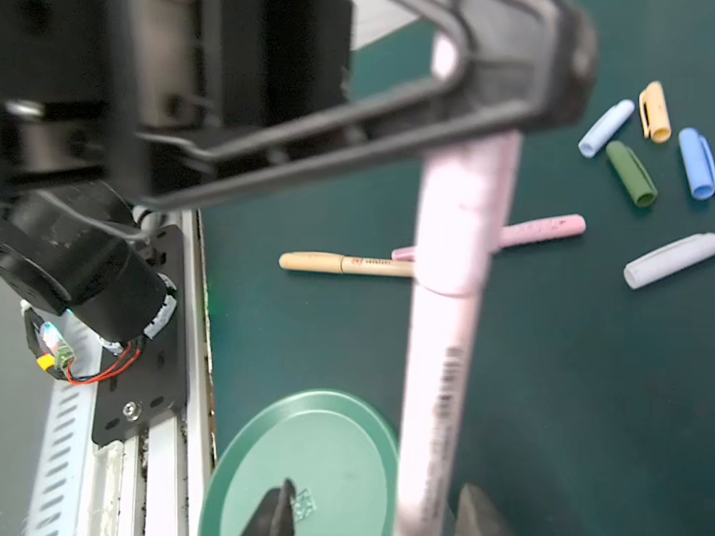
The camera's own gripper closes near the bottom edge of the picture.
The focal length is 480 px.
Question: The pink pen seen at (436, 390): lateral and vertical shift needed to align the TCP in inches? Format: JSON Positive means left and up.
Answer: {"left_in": -0.5, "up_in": 0.8}

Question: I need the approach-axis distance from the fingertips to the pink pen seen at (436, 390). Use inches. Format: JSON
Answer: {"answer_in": 0.3}

